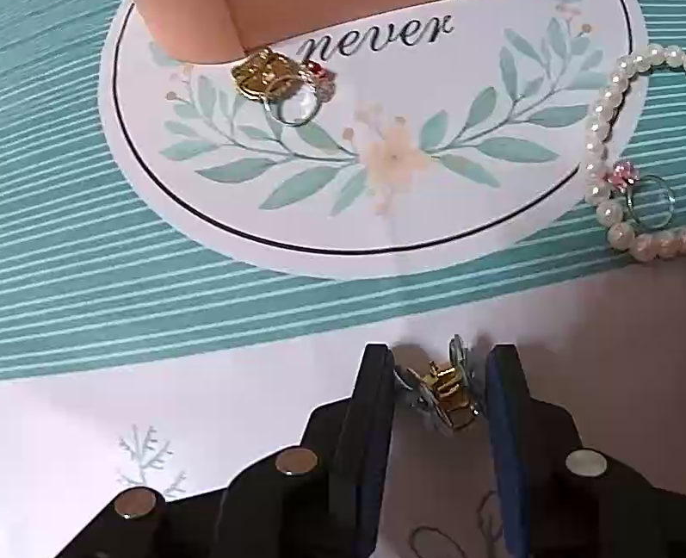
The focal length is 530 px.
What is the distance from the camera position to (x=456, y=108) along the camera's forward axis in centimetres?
15.2

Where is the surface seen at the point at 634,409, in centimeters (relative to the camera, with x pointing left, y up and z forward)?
(-7.5, -3.6, 12.1)

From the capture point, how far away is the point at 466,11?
6.40 inches

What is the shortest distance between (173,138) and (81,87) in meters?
0.053

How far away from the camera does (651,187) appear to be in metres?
0.137

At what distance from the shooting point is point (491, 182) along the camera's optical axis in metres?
0.144

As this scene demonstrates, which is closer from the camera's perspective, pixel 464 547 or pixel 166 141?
pixel 464 547

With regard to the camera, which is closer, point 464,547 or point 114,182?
point 464,547

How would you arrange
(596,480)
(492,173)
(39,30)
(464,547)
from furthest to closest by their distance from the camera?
(39,30)
(492,173)
(464,547)
(596,480)

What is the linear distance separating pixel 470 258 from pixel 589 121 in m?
0.060

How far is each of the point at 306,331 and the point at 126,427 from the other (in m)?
0.059

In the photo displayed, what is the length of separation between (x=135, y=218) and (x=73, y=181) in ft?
0.105

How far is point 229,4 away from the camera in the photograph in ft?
0.474

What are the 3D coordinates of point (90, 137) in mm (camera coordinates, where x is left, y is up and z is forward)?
(90, 46, 166)

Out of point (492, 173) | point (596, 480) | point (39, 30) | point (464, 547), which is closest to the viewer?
point (596, 480)

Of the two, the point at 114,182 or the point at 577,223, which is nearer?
the point at 577,223

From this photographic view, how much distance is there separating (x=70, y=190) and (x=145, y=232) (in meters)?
0.037

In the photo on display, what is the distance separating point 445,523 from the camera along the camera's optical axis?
12.0cm

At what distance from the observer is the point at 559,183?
0.141 metres

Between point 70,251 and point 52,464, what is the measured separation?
66 mm

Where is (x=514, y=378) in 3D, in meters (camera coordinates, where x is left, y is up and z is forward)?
(-0.034, -0.021, 0.103)

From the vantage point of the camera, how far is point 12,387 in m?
0.143

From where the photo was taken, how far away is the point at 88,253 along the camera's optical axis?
0.153m
